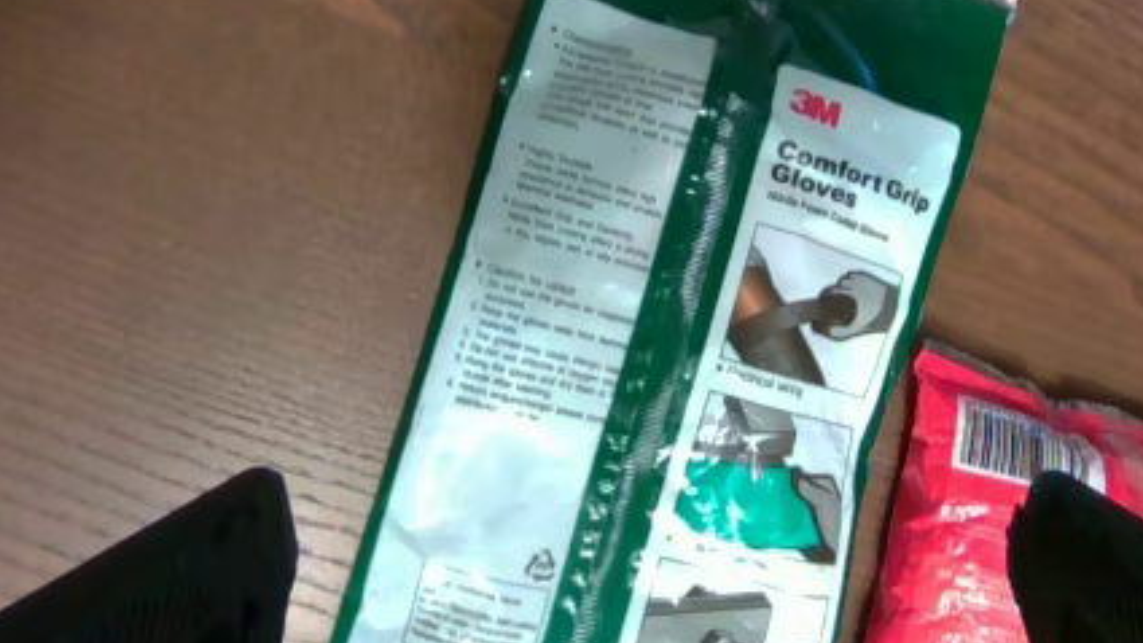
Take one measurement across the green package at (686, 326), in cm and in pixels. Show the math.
Actual span ≈ 12.9 cm
Endpoints: (454, 257), (889, 387)
Span in pixels = sqrt((889 - 454)^2 + (387 - 257)^2) = 454 px
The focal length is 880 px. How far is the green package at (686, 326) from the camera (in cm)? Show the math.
Distance from the camera = focal length * actual span / span in pixels = 880 * 12.9 / 454 = 25.0 cm
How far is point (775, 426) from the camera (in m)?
0.241
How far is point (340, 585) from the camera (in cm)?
23.3
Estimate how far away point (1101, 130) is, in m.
0.284
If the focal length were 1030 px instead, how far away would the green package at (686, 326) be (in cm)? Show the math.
Distance from the camera = focal length * actual span / span in pixels = 1030 * 12.9 / 454 = 29.3 cm
